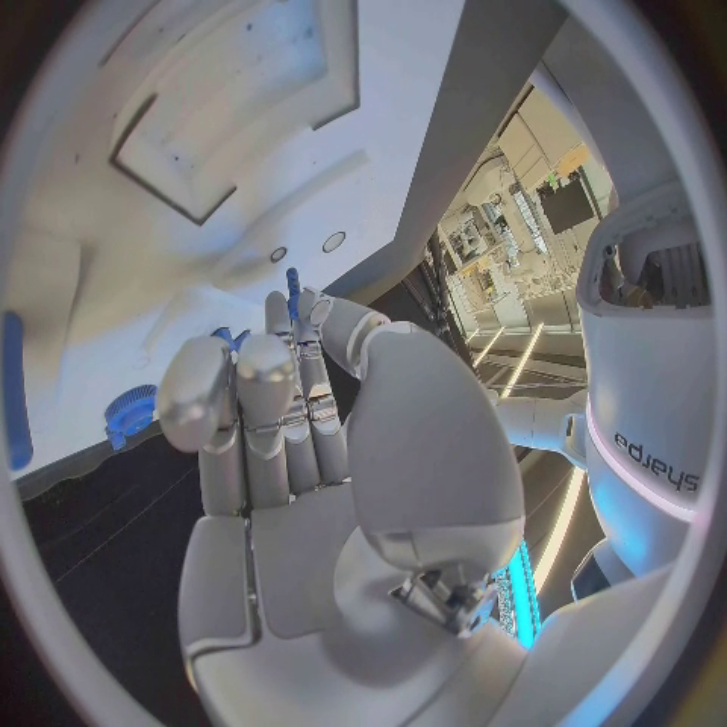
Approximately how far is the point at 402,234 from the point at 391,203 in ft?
0.335

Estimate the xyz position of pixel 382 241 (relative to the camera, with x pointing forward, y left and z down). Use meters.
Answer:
(0.246, -0.034, -0.126)

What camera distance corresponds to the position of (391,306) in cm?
68.5

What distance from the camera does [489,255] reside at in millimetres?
2667

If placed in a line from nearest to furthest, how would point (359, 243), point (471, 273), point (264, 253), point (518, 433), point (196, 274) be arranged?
point (196, 274)
point (264, 253)
point (359, 243)
point (518, 433)
point (471, 273)

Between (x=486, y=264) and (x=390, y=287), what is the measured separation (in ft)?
10.148

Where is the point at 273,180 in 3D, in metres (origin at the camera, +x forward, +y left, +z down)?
(0.077, 0.039, -0.069)

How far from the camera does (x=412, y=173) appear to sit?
0.143 meters

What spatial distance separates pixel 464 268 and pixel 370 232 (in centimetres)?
322.0

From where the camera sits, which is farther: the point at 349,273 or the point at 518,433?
the point at 518,433

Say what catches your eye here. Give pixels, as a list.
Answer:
- small blue peg (293, 282)

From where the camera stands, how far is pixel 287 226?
113 mm

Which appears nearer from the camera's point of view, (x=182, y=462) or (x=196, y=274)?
(x=196, y=274)

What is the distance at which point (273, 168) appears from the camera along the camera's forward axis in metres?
0.071

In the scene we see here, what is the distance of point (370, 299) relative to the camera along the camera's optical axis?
0.605 metres

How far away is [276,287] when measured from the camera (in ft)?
0.560

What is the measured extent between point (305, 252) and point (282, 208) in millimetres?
57

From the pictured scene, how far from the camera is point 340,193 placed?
117mm
